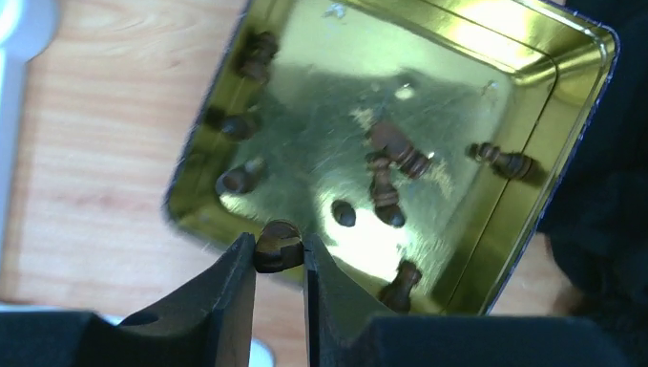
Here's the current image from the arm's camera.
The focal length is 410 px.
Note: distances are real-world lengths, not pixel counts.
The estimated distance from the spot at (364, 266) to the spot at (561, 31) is 0.16 m.
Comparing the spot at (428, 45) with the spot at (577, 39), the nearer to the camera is the spot at (577, 39).
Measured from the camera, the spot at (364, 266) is 0.25 m away.
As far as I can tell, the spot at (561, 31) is 0.21 m from the camera.
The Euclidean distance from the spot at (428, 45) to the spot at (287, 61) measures 0.08 m.
